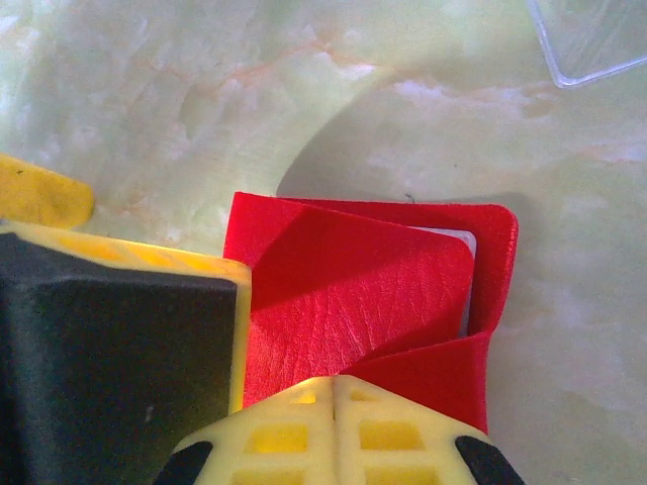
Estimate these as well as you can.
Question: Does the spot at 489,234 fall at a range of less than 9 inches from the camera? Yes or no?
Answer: Yes.

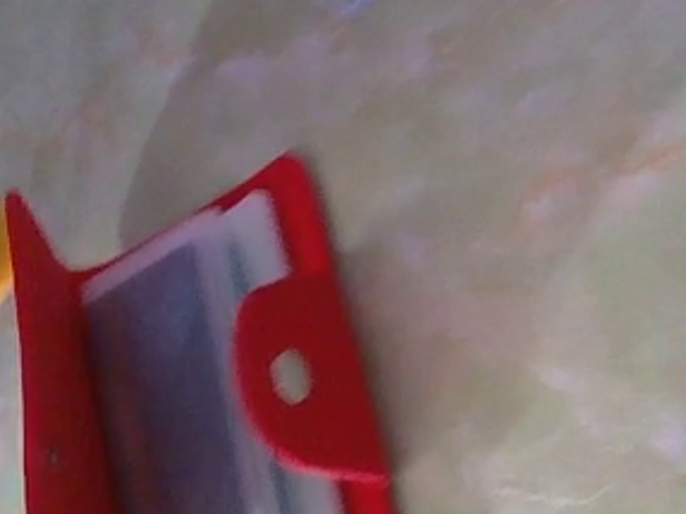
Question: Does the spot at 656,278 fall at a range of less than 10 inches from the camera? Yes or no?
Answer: Yes.

